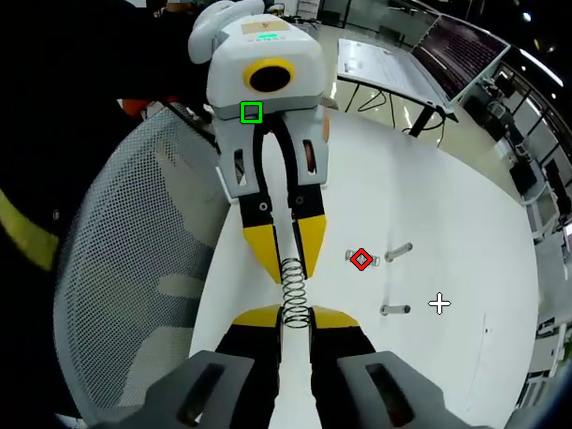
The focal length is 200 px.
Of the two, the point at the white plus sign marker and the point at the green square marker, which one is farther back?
point at the white plus sign marker

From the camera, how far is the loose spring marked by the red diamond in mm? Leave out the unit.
278

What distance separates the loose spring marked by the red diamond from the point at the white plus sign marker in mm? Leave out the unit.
181

